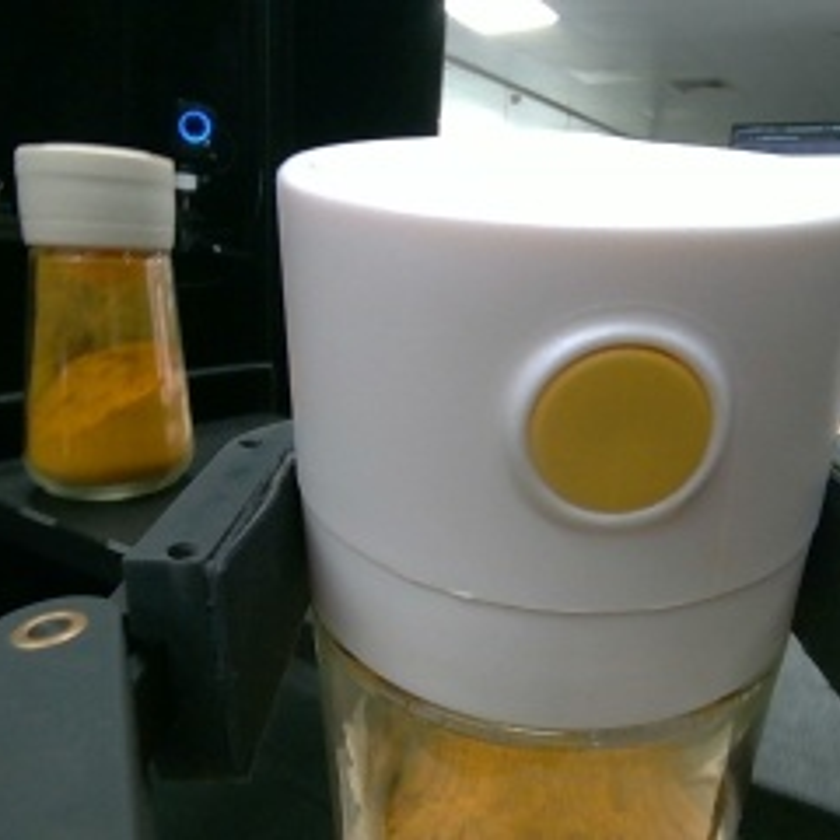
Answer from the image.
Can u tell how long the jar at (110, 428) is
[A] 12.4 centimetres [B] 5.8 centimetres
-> A
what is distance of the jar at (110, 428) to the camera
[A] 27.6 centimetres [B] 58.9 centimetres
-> A
